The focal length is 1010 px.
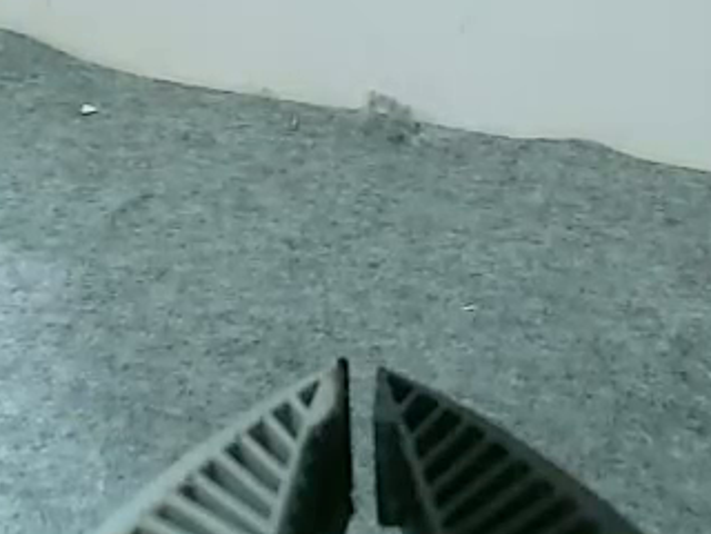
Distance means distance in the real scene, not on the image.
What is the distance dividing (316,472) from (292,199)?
1.261ft

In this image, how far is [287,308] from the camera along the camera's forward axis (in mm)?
433

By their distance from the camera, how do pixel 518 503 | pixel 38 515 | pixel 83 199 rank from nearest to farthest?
pixel 518 503 < pixel 38 515 < pixel 83 199

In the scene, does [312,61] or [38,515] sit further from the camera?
[312,61]

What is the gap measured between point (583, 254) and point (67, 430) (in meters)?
0.228

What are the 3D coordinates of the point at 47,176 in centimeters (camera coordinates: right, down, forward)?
(-14.8, -4.4, 49.9)

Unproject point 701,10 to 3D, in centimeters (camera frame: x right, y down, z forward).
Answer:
(16.6, -12.3, 47.0)

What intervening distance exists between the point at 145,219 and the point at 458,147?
161 mm

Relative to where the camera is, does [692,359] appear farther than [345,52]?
No

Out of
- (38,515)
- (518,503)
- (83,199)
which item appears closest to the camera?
(518,503)

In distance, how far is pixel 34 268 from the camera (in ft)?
1.476

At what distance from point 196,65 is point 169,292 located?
0.656ft

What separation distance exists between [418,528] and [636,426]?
28.9 centimetres

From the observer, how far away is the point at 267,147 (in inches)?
20.50

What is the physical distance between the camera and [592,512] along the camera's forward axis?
0.096m

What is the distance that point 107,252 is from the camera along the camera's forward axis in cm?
45.9

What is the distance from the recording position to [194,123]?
53.7 cm

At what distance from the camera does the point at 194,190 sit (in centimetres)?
49.4

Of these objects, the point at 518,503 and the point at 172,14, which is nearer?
the point at 518,503

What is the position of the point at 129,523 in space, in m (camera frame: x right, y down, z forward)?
(-0.021, 0.024, 0.097)

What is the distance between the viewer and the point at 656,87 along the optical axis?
50.3cm

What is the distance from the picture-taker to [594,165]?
50.3cm

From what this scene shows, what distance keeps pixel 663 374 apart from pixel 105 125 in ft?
1.016
